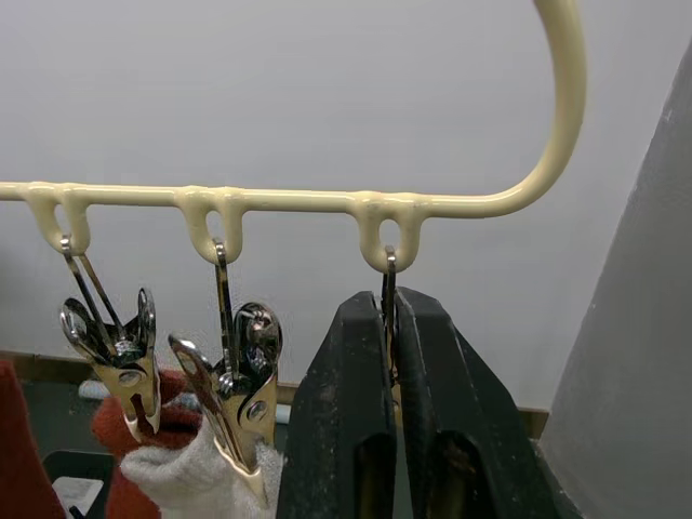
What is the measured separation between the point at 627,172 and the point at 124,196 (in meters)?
0.887

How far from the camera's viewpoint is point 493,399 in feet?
0.217

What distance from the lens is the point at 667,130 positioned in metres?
0.672

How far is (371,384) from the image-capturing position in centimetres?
6.7

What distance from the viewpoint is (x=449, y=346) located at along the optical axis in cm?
7.5

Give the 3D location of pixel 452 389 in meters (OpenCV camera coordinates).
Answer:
(0.017, 0.021, 0.066)

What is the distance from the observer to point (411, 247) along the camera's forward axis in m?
0.108

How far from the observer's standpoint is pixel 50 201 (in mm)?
124

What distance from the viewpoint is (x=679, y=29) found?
64.8 centimetres

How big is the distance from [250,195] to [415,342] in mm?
61

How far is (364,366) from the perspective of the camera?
0.070 meters

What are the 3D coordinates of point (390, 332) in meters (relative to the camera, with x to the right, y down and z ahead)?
(0.010, 0.018, 0.097)

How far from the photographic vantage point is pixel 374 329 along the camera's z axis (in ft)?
0.262

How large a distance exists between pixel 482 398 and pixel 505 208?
0.052 meters

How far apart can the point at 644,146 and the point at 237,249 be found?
867 millimetres

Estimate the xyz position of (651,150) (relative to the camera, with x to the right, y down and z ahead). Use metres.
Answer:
(0.518, -0.178, 0.703)
